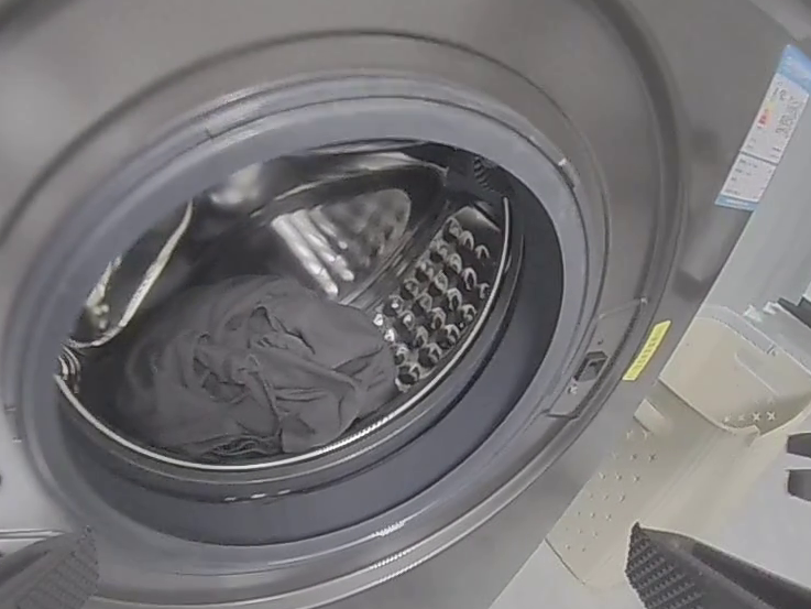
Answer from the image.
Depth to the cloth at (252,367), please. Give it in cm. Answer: 44.2 cm.
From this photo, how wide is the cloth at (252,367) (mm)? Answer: 221 mm.
